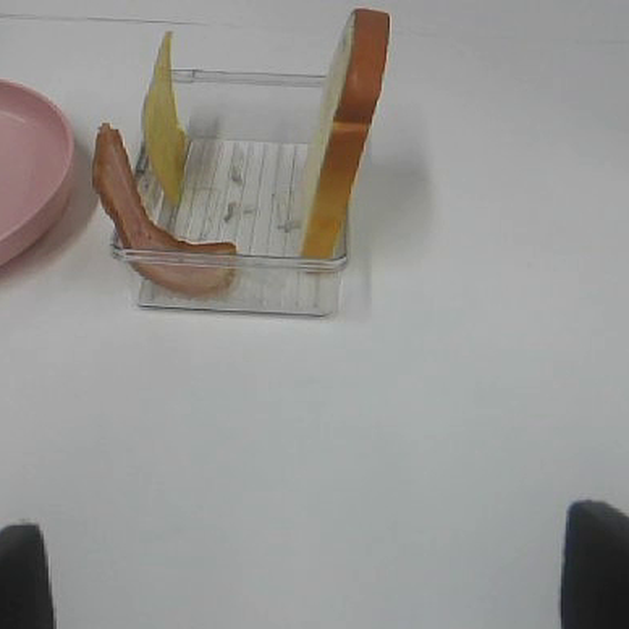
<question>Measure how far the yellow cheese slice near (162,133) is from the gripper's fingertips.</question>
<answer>Approximately 0.449m.</answer>
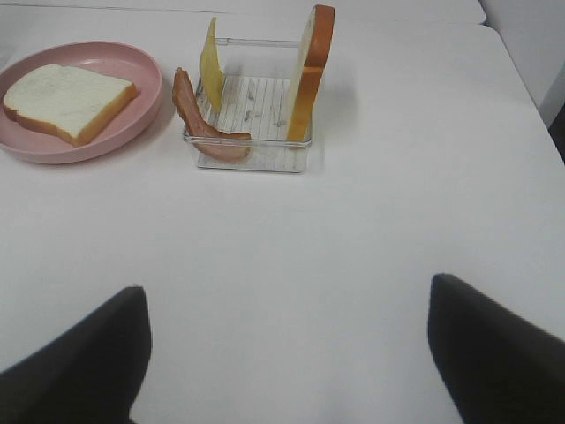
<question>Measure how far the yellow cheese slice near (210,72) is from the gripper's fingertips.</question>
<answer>Approximately 0.448m.</answer>
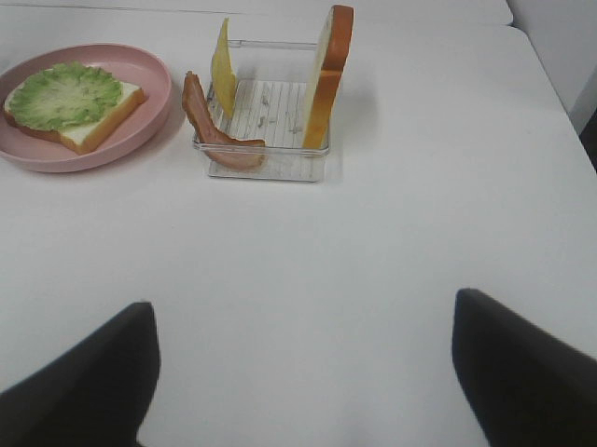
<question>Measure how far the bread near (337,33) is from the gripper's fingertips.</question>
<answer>Approximately 0.361m.</answer>
